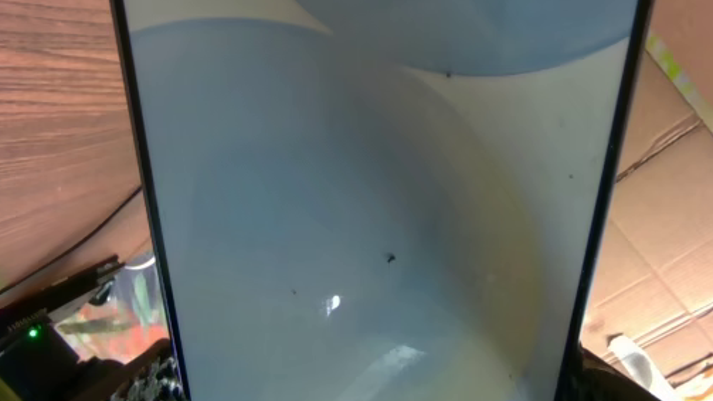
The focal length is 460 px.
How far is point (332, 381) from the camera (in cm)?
8.3
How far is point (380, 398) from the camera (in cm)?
8.5
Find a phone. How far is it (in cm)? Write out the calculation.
Location: (380, 88)
Edges: (146, 201), (607, 201)
Apparent size = 607 - 146 = 461 px
Real size: about 7.2 cm
Distance from the camera = focal length * real size / apparent size = 460 * 7.2 / 461 = 7.2 cm
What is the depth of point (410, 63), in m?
0.065
